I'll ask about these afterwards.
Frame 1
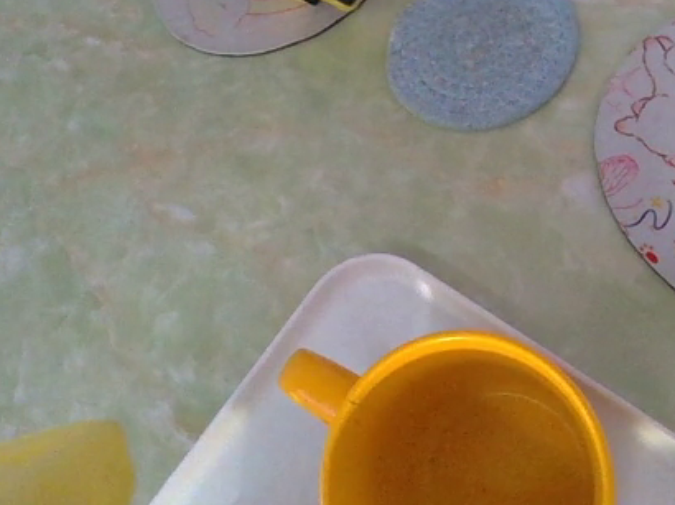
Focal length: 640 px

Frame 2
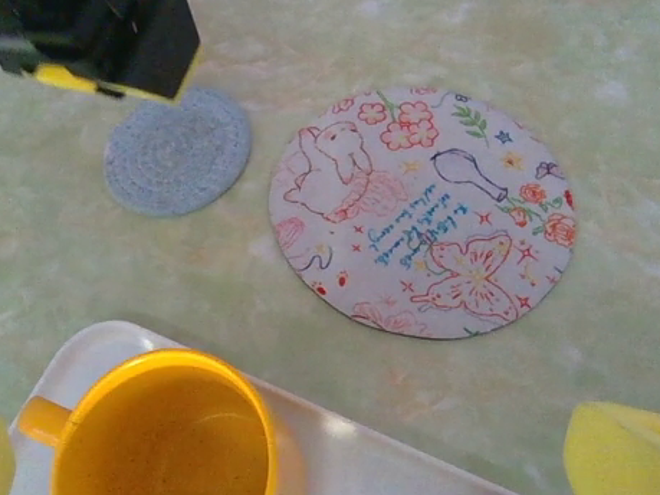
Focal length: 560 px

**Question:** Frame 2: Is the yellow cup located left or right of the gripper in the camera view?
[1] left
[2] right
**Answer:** 1

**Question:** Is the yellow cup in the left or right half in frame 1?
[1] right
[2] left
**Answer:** 1

